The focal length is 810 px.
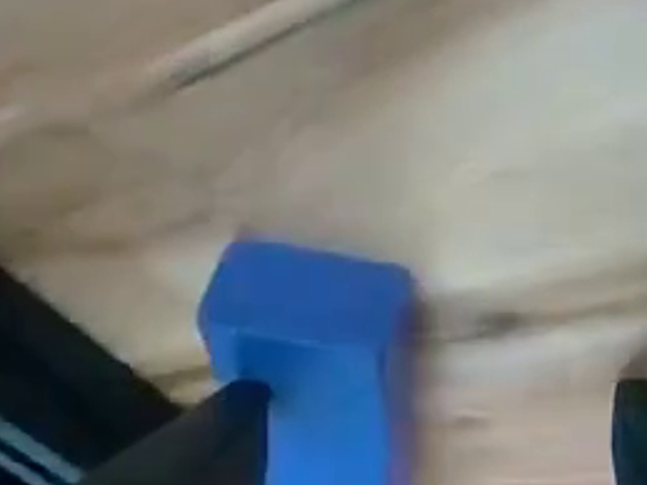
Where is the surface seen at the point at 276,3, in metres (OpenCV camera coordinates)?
(-0.004, -0.022, 0.076)

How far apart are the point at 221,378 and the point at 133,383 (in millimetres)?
43

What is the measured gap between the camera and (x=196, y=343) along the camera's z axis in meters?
0.133

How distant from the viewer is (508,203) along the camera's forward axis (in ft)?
0.282

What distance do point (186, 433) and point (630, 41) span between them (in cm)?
5.7

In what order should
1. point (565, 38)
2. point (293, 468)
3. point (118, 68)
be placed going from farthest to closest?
1. point (293, 468)
2. point (118, 68)
3. point (565, 38)

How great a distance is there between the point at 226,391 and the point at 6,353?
4.9 cm

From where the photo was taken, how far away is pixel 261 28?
79 mm

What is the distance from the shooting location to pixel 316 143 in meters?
0.089

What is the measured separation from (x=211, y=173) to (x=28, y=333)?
2.01 inches

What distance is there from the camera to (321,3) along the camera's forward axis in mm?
75

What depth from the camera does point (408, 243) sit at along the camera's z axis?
0.316 feet

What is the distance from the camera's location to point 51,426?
13.4cm

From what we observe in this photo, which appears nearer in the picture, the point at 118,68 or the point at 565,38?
the point at 565,38

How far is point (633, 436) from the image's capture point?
0.311 ft

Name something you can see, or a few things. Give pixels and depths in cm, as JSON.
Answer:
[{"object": "purple block", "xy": [316, 411], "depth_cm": 10.4}]

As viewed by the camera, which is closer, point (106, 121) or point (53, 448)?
point (106, 121)

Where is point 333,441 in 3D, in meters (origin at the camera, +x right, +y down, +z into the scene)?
(0.001, 0.027, 0.108)
